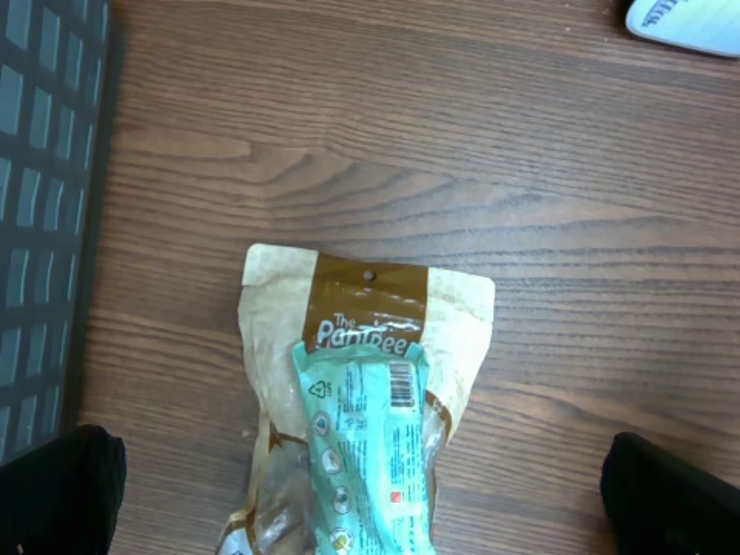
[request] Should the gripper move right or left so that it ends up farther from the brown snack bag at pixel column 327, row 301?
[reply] Right.
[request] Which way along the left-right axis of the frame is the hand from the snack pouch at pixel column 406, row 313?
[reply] Left.
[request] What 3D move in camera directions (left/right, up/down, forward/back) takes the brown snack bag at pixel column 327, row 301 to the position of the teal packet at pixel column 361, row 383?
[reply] 20 mm right, 42 mm down, 26 mm back.
